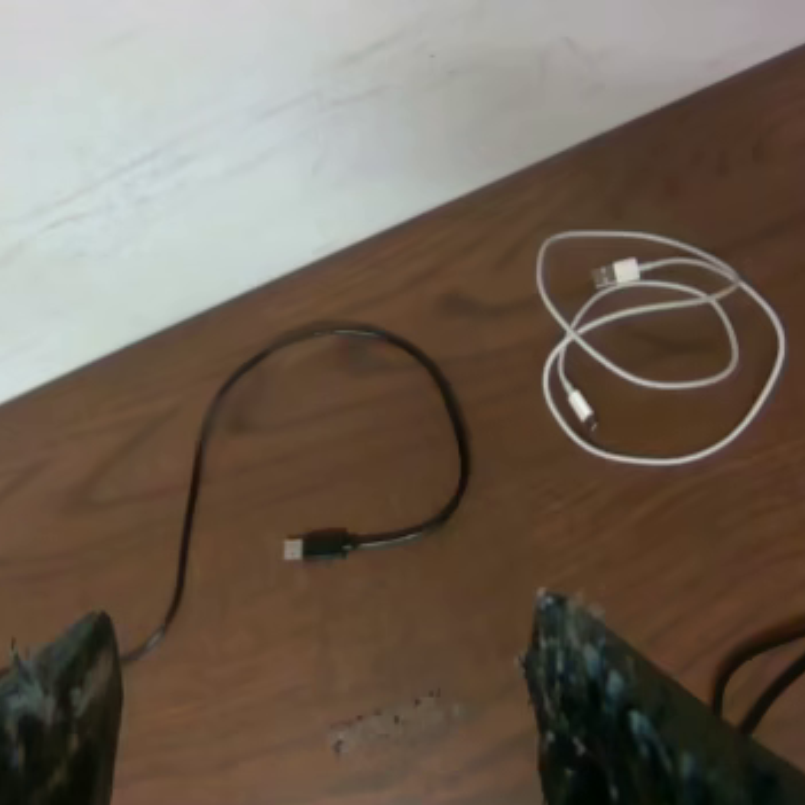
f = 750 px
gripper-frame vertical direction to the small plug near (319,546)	down
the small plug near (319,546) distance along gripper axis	32 centimeters
